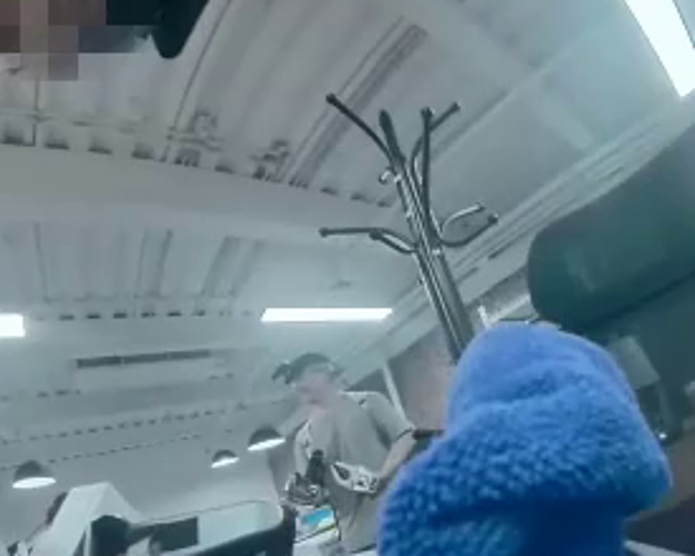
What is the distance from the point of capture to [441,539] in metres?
0.055

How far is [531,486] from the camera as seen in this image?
0.052 m

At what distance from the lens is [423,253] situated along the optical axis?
0.689 meters

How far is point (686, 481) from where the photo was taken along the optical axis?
0.597 ft

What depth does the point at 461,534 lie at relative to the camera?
0.054 m

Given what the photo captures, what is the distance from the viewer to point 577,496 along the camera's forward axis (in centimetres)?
5.0

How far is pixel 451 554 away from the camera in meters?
0.053

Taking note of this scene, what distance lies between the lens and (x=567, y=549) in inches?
1.89

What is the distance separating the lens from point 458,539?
0.054m
